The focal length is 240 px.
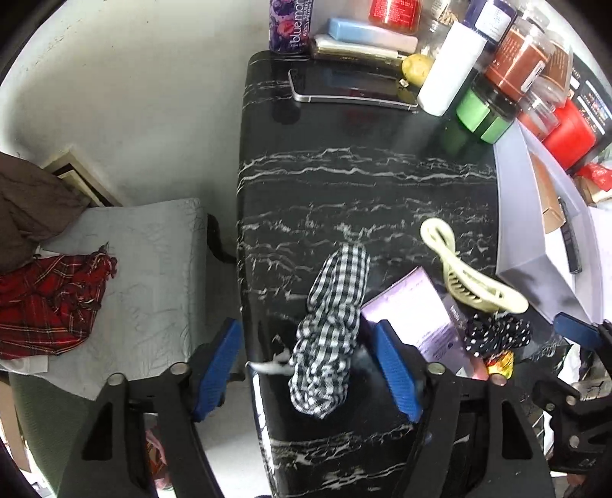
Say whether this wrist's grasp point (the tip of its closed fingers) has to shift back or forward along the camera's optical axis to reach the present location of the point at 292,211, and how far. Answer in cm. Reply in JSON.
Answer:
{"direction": "forward", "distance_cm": 2.5}

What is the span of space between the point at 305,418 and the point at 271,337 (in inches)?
2.16

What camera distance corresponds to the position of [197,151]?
17.09 inches

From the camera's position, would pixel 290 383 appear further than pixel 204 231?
No

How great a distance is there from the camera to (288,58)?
0.23m

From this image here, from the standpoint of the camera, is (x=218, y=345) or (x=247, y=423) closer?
(x=218, y=345)

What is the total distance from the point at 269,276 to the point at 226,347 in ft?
0.18

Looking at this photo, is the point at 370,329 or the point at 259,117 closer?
the point at 370,329

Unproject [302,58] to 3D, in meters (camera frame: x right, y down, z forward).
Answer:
(-0.003, -0.265, 0.227)

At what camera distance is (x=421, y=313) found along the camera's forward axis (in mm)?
125

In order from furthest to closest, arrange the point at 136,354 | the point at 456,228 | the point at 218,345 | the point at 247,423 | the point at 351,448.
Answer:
the point at 247,423 → the point at 136,354 → the point at 456,228 → the point at 351,448 → the point at 218,345

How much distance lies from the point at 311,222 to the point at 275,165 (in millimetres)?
56

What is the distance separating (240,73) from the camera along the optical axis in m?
0.28

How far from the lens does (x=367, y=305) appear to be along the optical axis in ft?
0.41

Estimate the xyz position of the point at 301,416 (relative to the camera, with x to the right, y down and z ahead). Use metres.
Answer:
(-0.002, 0.094, 0.117)

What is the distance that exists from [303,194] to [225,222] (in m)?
0.64

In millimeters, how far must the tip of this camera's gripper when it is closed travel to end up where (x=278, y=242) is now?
52

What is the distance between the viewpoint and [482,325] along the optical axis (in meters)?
0.11

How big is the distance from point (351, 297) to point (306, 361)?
0.04 metres

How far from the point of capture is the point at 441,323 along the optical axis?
4.87 inches

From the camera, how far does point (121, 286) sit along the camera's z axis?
387 millimetres

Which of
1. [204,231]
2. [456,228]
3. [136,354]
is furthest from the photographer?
[204,231]

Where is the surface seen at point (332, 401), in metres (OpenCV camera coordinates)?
(0.013, 0.068, 0.097)

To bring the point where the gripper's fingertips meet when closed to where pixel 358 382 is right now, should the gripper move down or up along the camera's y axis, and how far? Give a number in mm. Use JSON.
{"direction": "down", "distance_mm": 39}

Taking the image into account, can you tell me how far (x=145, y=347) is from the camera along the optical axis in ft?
1.18

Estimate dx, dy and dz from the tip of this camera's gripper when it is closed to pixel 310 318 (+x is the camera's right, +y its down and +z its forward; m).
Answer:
(0.003, -0.004, -0.011)

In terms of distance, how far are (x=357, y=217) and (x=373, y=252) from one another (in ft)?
0.09
